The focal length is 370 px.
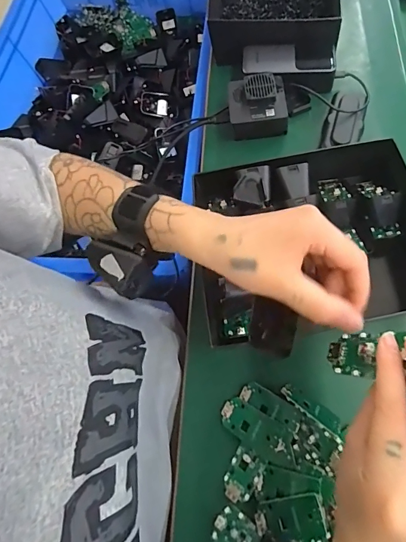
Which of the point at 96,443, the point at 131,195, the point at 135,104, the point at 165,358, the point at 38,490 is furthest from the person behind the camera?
the point at 135,104

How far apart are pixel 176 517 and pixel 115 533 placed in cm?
19.4

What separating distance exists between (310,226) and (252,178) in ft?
0.528

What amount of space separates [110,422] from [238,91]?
397 mm

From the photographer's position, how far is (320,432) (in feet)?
1.282

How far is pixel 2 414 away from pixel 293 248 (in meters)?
0.181

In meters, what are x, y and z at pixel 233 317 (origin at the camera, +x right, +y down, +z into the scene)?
(0.037, 0.040, 0.419)

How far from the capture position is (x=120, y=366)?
289mm

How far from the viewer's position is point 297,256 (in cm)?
25.8

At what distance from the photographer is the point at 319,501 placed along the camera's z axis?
14.93 inches

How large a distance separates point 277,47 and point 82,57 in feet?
1.474

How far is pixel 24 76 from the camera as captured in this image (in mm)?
704

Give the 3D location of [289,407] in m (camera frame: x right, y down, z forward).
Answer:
(0.092, 0.126, 0.407)

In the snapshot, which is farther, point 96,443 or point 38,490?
point 96,443

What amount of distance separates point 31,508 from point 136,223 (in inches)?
6.99

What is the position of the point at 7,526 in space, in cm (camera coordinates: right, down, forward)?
(-8.3, 10.5, 21.4)

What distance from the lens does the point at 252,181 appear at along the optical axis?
0.399m

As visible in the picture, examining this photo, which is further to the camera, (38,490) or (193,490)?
(193,490)

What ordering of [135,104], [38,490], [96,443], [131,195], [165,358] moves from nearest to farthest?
[38,490]
[96,443]
[131,195]
[165,358]
[135,104]

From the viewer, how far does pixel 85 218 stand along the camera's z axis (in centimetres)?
34.6

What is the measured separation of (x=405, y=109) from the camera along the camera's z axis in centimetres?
46.6

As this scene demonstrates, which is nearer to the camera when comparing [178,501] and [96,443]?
[96,443]

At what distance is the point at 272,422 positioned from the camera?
0.412 metres
